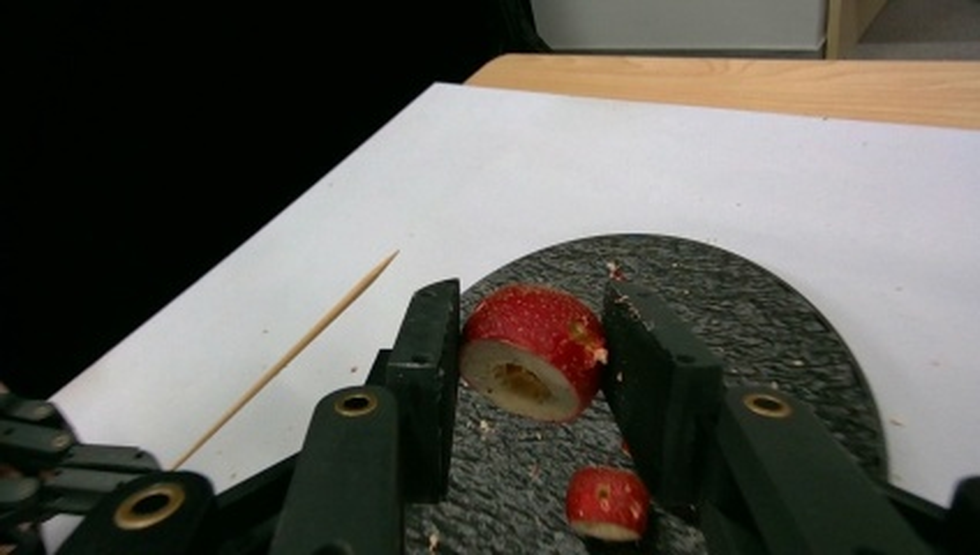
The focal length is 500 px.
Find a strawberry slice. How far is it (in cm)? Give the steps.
Pixel: (532, 352)
Edges: (462, 331), (601, 369)
Apparent span = √((601 - 462)² + (369 - 331)²) = 144 px
Actual span ≈ 2.5 cm
Distance from the camera = focal length × actual span / apparent span = 500 × 2.5 / 144 = 8.7 cm
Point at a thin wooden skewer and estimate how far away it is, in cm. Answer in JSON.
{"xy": [368, 278], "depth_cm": 37.7}
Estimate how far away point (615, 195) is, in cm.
33.0
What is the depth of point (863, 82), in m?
0.33
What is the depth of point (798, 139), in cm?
29.7
